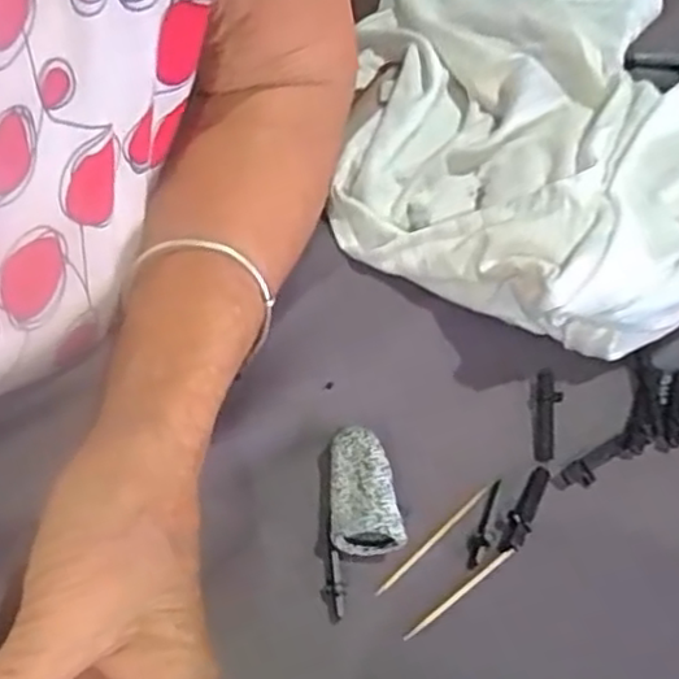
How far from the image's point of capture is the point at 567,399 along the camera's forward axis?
1.121 ft

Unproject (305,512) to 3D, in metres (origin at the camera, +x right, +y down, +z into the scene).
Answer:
(-0.014, 0.066, 0.295)

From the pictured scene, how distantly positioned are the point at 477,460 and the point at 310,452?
0.065 metres

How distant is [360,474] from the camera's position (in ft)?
0.957

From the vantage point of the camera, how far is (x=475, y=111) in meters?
0.391

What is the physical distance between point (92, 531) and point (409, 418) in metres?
0.151

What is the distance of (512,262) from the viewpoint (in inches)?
12.78

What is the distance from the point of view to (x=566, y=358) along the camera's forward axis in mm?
345

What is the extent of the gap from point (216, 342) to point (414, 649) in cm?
12.9

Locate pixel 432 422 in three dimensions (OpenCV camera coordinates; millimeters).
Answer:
(34, 35, 327)

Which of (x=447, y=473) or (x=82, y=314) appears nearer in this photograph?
(x=82, y=314)

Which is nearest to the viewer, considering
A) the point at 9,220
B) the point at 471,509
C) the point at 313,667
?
the point at 9,220

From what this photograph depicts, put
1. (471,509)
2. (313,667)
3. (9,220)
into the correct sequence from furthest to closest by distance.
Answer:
1. (471,509)
2. (313,667)
3. (9,220)

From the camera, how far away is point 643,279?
32.2cm

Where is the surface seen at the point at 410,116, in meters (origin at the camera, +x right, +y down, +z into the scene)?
(0.027, -0.096, 0.371)

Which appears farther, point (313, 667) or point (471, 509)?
point (471, 509)

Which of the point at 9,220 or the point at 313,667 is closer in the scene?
the point at 9,220

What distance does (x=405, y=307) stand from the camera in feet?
1.151

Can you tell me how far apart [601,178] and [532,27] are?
0.314 feet

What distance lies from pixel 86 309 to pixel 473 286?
0.158 metres

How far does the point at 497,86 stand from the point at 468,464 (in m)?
0.176

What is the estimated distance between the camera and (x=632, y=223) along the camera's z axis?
1.084ft

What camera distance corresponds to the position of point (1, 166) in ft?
0.689
